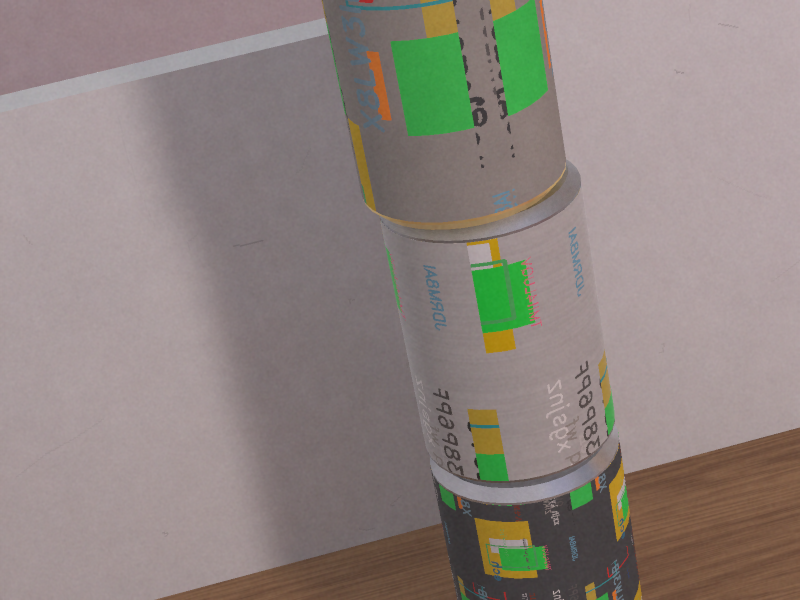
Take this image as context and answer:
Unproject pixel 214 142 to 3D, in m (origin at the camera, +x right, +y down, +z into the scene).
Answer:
(-0.076, -0.065, 0.765)

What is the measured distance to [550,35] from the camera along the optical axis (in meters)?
0.774

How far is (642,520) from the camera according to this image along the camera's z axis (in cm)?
84.5

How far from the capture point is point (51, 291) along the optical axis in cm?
78.0

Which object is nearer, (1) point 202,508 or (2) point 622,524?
(2) point 622,524

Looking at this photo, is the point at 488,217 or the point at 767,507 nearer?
the point at 488,217

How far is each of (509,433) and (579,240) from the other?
0.075 meters

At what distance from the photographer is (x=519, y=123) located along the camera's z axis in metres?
0.625

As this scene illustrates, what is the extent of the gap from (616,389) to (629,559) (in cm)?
14.2

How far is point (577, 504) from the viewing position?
2.281 ft

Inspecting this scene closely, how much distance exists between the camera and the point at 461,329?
0.659 m

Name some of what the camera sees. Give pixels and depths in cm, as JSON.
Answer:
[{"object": "can", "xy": [506, 340], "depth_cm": 65.8}]

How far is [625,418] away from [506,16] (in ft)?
1.001

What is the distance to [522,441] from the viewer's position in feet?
2.226

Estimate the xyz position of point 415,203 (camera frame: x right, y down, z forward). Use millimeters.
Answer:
(5, -33, 635)

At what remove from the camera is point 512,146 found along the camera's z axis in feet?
2.055

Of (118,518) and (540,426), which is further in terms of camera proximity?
(118,518)

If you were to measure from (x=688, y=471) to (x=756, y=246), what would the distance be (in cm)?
11.3
